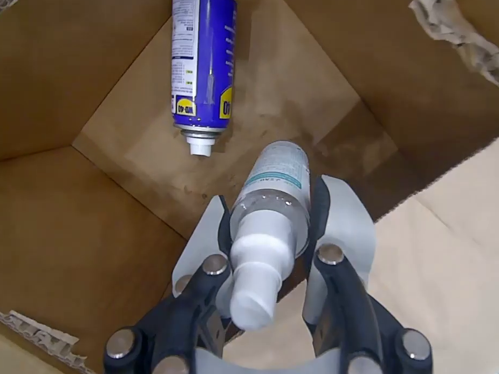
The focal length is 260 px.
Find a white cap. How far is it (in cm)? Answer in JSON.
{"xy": [262, 252], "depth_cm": 10.0}
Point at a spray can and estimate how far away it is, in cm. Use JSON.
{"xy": [204, 11], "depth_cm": 17.7}
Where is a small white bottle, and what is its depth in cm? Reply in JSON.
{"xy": [269, 218], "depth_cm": 10.5}
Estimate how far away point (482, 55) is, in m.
0.092
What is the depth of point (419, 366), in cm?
6.6
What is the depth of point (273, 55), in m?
0.228
